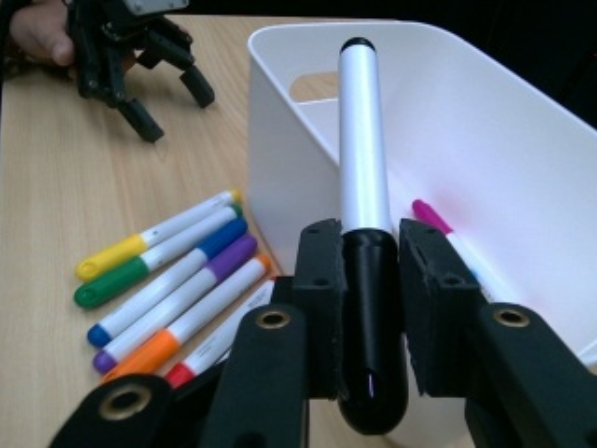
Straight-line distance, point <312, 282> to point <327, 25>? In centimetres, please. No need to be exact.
I get 25 centimetres.
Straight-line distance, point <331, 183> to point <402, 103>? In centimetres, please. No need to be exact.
I get 20 centimetres.
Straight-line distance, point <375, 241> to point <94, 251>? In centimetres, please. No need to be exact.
I get 27 centimetres.
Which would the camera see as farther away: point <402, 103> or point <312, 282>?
point <402, 103>
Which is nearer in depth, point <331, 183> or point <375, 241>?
Point <375, 241>.
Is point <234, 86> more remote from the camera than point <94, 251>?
yes
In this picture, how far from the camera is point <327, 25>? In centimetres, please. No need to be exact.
28 centimetres from the camera.
